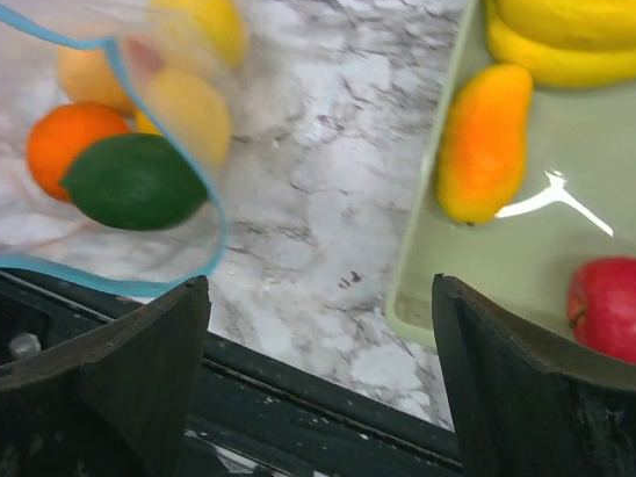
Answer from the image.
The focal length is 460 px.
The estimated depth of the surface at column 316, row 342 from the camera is 394 mm.
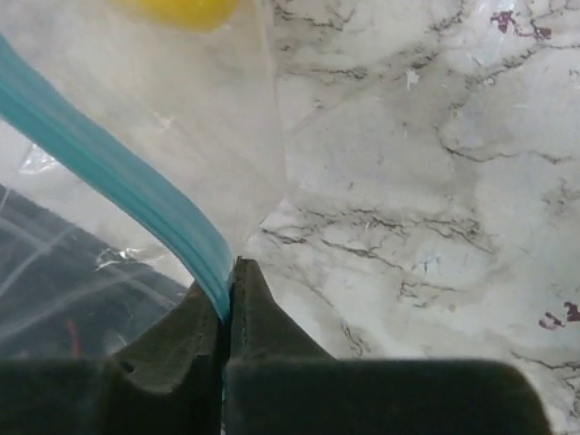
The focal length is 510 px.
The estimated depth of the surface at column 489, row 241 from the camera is 253 mm.
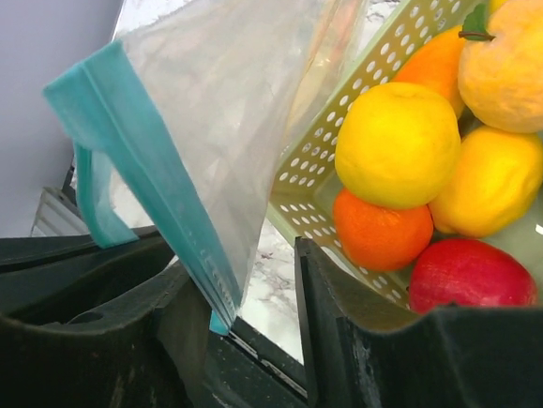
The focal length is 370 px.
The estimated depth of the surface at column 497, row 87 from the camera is 198 mm.
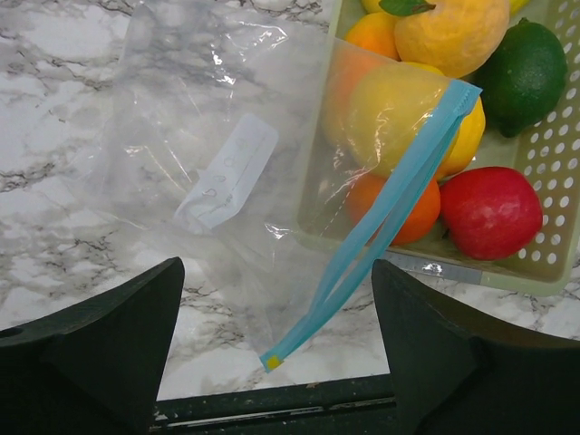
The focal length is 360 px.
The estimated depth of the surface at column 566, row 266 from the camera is 257 mm.
